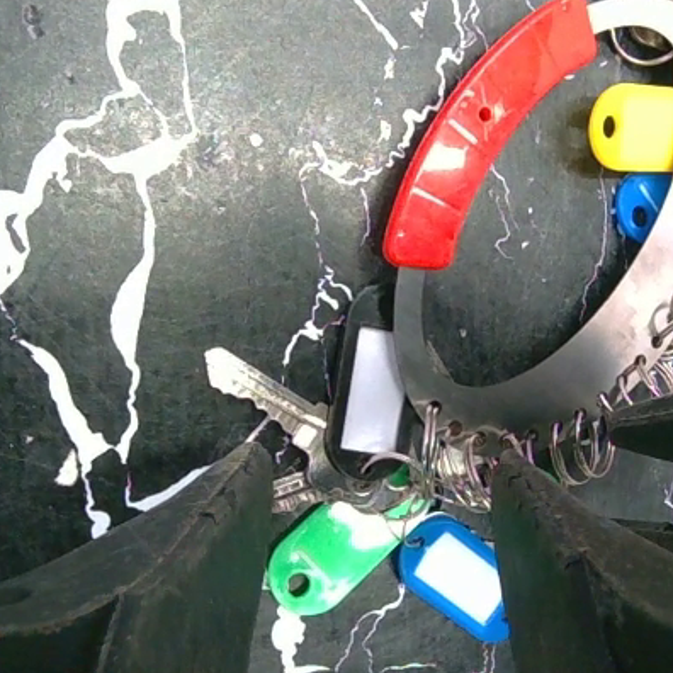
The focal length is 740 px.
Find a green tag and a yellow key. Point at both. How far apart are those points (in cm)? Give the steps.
Green tag: at (340, 542), depth ≈ 17.9 cm
Yellow key: at (634, 123), depth ≈ 19.3 cm
Offset across the image ≈ 13.2 cm
Depth offset = 19.3 − 17.9 = 1.4 cm
Distance = √(offset across the image² + depth offset²) = √(13.2² + 1.4²) = 13.3 cm
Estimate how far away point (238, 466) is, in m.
0.127
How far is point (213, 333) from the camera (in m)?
0.166
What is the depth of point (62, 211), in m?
0.150
